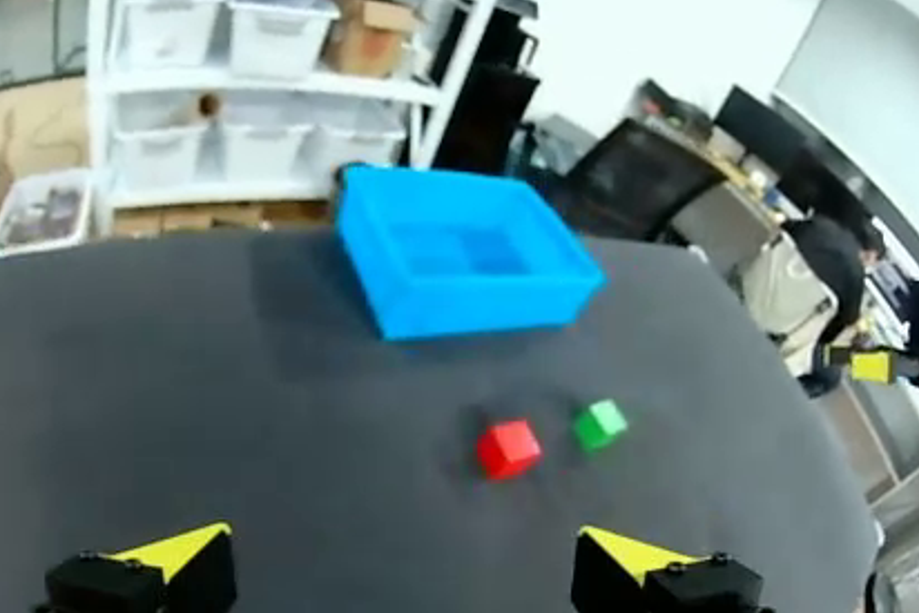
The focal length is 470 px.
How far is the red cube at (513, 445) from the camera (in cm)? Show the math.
Real size ≈ 4.4 cm
Opposite edges: (480, 462), (534, 435)
Size in pixels = √((534 - 480)² + (462 - 435)²) = 60 px
Depth = focal length · real size / size in pixels = 470 · 4.4 / 60 = 34.5 cm
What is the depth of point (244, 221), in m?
1.491
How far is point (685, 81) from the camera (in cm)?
207.4
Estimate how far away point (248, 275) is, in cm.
39.0
